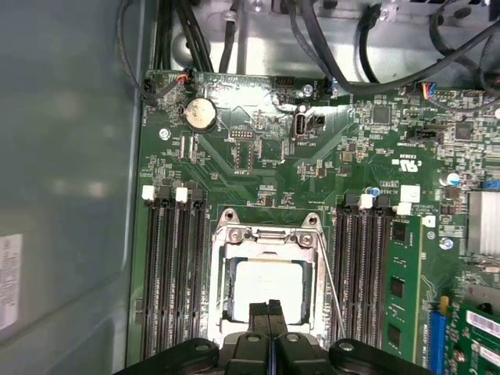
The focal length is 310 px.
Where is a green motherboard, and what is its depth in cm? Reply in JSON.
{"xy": [294, 164], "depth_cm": 20.9}
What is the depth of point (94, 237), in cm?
15.8
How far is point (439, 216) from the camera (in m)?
0.210
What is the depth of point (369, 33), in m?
0.226
